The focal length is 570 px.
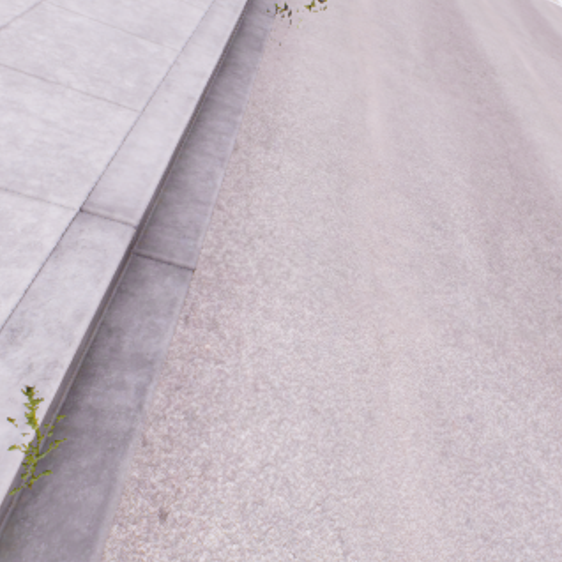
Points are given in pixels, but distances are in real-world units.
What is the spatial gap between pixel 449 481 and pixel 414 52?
312 inches

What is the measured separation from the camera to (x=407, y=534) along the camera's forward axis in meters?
2.92

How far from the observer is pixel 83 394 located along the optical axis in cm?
293

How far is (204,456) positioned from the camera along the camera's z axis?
2938 mm

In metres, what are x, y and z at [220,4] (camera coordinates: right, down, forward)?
(-0.69, -3.32, 6.87)

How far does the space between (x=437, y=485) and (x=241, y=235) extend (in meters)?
2.22

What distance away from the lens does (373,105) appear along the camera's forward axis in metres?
6.95

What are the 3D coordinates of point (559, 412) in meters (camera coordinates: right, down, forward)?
(2.04, 0.96, 3.91)

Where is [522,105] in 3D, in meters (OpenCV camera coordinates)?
(4.15, -3.02, 9.13)

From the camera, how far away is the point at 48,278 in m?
3.10

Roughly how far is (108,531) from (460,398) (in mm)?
2292

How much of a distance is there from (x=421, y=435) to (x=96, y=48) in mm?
4194

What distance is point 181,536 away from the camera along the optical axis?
8.65 ft

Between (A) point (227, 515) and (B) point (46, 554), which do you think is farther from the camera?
(A) point (227, 515)

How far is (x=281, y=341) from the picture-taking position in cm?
364

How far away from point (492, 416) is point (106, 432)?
2.41 metres

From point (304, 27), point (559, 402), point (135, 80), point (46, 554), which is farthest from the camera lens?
point (304, 27)

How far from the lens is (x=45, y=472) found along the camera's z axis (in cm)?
249

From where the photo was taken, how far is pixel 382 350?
3847mm

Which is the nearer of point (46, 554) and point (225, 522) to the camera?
point (46, 554)

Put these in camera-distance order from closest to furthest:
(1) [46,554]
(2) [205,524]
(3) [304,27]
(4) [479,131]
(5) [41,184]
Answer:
(1) [46,554], (2) [205,524], (5) [41,184], (4) [479,131], (3) [304,27]

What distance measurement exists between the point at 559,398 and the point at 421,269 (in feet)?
4.88

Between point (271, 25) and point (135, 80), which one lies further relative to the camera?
point (271, 25)
